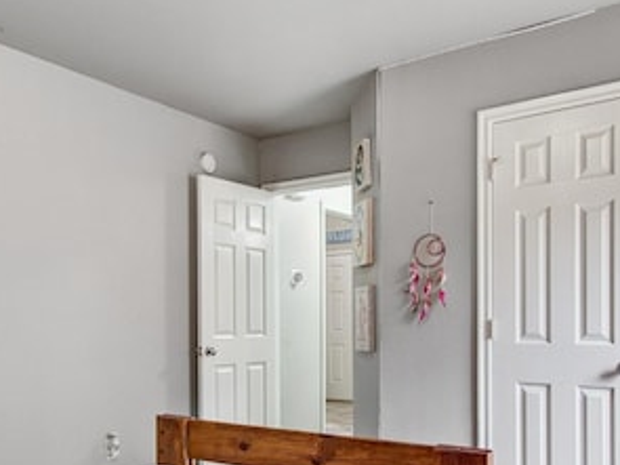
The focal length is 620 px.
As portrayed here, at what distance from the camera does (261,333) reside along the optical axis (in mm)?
4506

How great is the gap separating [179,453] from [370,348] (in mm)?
1812

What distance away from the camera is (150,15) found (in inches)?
114

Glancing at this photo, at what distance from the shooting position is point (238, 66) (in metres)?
3.49

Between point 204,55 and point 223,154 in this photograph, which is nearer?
point 204,55

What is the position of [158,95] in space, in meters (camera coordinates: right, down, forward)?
(-0.96, -0.84, 3.91)

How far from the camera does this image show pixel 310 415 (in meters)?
5.30

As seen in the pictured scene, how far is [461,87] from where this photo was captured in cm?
335

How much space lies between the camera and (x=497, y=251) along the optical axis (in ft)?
10.3

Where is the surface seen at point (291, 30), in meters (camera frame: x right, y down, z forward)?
(-0.11, -0.95, 3.11)

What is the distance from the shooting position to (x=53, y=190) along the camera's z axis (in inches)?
129

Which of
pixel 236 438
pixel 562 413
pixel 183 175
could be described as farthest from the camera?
pixel 183 175

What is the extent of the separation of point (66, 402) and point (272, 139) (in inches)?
101

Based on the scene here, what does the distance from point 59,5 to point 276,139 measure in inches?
90.3

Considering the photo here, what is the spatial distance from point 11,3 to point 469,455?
257 cm

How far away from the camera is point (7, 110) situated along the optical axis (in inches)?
121

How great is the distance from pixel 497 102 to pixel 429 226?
669 millimetres

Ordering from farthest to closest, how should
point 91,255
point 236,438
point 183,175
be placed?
1. point 183,175
2. point 91,255
3. point 236,438

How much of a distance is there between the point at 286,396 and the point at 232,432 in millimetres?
3518

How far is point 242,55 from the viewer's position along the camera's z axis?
3.36m

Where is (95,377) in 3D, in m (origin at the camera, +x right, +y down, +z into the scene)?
(-1.23, 0.83, 3.38)

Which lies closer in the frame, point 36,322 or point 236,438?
point 236,438

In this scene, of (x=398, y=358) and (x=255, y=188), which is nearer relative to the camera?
(x=398, y=358)
